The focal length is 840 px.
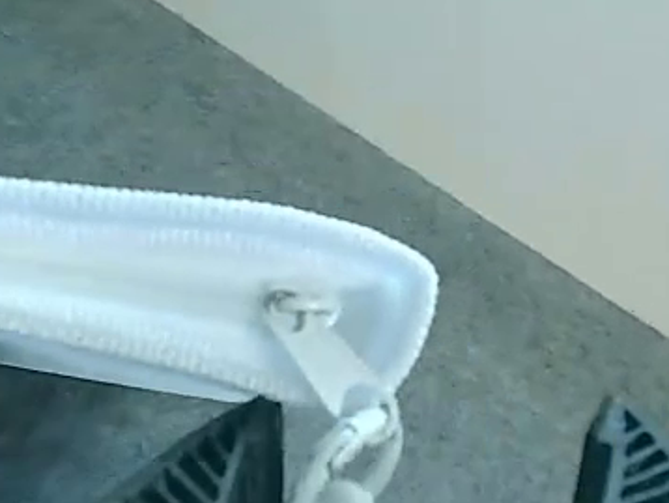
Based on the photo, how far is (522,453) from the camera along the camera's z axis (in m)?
0.378

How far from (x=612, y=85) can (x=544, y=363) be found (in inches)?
6.44

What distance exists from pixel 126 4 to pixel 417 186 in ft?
0.701

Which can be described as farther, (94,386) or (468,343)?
(468,343)

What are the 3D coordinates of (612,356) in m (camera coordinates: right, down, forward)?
(0.156, 0.059, 0.471)

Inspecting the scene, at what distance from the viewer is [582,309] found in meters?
0.495

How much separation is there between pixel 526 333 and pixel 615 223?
0.108 meters

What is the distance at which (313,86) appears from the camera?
1.735 feet

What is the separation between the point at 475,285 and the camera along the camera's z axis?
0.464 metres

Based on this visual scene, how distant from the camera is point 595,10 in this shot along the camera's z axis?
45.7 centimetres

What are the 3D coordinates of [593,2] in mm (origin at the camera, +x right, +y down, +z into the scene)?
(140, -135, 455)

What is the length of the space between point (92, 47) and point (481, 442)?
30.1 centimetres

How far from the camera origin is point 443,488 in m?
0.342

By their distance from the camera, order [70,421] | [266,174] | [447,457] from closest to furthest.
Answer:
[70,421] → [447,457] → [266,174]

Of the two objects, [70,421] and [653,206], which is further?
[653,206]

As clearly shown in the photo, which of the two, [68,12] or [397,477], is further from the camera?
[68,12]

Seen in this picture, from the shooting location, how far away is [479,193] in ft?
1.711

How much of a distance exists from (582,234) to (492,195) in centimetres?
6.0

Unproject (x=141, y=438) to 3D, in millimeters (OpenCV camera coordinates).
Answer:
(-68, 66, 300)

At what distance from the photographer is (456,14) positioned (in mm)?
477

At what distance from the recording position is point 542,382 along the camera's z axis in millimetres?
424

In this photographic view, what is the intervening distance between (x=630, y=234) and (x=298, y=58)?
23.0 centimetres

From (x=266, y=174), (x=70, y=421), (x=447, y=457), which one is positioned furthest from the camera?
(x=266, y=174)
